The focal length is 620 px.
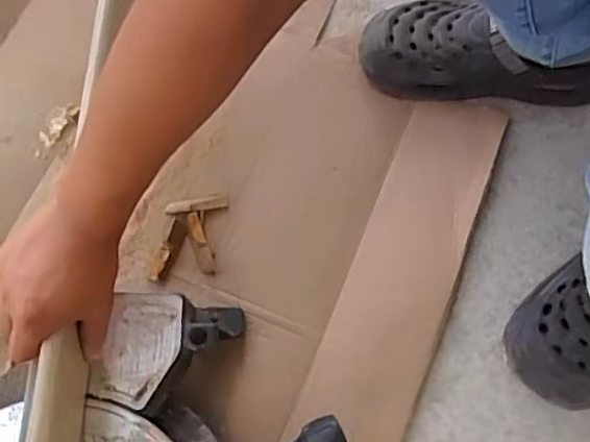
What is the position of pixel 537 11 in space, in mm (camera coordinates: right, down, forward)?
(219, -188, 563)

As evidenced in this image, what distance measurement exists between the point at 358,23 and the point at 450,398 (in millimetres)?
444

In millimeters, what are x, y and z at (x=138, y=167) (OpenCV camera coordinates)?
(-106, -36, 424)

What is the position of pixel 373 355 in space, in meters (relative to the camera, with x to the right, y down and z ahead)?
(0.079, 0.136, 0.629)

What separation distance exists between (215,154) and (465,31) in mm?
304

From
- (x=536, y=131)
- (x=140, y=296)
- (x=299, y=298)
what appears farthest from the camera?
(x=536, y=131)

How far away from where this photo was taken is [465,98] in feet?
2.415

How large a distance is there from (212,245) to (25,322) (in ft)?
0.750

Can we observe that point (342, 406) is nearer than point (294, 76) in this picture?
Yes

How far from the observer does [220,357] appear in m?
0.621

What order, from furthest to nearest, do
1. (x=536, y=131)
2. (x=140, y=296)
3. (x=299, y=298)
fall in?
(x=536, y=131)
(x=299, y=298)
(x=140, y=296)

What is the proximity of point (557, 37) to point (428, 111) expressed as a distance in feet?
0.571

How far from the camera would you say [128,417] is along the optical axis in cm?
53.2

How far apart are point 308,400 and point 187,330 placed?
5.62 inches

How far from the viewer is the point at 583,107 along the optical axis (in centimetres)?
73.5

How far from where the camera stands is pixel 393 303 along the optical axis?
646 millimetres

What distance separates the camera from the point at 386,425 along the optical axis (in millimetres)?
609

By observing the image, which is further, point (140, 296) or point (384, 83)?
point (384, 83)

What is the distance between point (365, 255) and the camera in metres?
0.662

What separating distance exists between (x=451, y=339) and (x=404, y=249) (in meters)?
0.104

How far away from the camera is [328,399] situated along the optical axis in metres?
0.612

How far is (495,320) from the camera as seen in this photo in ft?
2.141

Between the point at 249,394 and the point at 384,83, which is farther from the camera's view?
the point at 384,83
